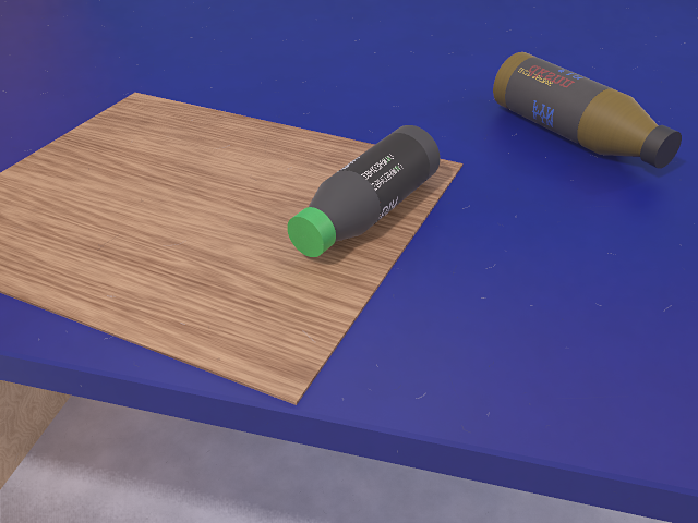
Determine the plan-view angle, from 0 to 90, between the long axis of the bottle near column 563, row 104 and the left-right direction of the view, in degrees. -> 55
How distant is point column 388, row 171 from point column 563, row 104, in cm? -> 18.2
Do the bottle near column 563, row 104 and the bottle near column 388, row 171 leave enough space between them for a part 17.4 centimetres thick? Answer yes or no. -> no
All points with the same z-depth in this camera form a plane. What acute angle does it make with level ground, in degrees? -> 52
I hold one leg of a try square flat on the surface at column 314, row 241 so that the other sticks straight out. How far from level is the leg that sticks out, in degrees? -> 0
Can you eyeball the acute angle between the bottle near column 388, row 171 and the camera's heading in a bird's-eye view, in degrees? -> 37
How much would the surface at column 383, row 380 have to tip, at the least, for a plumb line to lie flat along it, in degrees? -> 90
